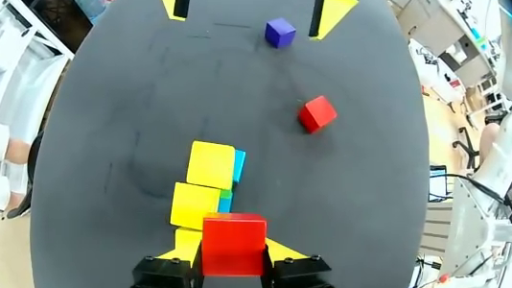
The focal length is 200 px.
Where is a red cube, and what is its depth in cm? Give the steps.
Position in the image: (233, 245)
Endpoints: (201, 245), (265, 245)
Apparent span = 265 - 201 = 64 px
Physical span ≈ 3.2 cm
Depth = focal length * physical span / apparent span = 200 * 3.2 / 64 = 10.0 cm
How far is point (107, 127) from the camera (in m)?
0.241
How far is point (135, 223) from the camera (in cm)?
22.3
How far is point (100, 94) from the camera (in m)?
0.248
